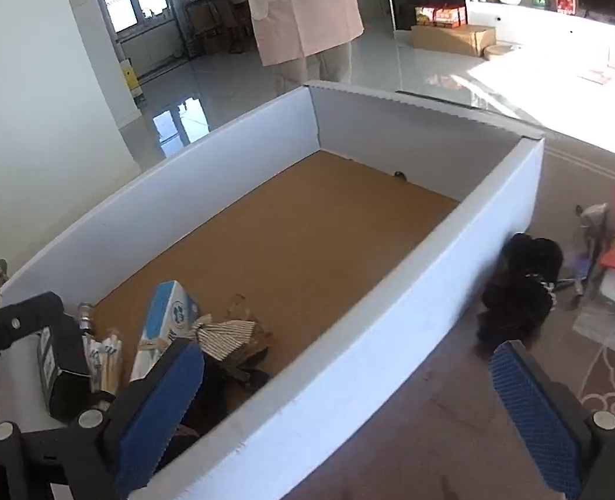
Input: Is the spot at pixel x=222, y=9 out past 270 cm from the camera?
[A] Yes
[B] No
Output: [A]
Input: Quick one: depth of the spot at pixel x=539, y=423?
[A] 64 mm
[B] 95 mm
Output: [A]
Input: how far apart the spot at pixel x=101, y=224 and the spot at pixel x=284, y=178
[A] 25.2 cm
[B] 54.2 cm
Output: [A]
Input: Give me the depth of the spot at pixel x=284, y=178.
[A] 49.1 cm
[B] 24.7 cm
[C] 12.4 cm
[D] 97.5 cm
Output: [A]
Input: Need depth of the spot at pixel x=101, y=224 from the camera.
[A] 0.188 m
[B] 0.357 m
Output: [B]
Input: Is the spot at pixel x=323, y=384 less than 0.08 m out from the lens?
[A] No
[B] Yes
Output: [A]
